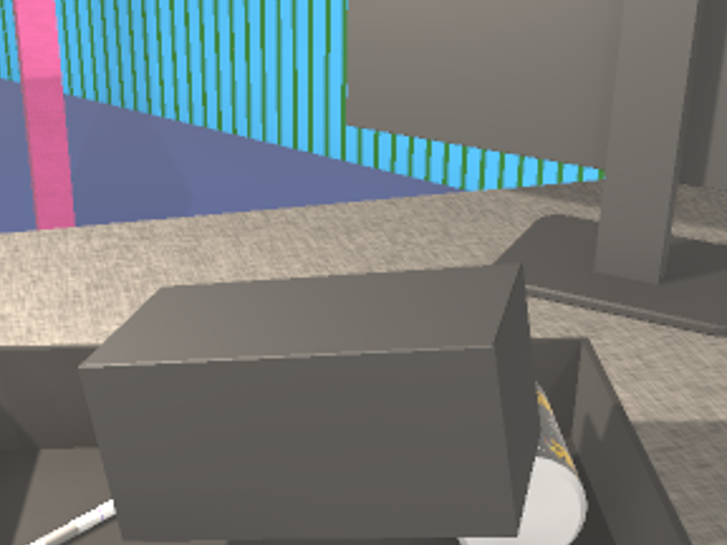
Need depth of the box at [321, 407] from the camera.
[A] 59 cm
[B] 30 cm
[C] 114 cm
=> [A] 59 cm
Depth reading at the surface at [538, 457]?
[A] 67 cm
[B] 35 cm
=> [A] 67 cm
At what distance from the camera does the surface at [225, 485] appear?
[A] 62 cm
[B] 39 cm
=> [A] 62 cm
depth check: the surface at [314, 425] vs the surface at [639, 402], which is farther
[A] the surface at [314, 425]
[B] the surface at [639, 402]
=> [B] the surface at [639, 402]
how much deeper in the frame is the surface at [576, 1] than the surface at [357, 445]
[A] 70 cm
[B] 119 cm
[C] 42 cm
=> [C] 42 cm
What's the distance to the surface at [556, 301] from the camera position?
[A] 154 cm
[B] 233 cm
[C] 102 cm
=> [C] 102 cm
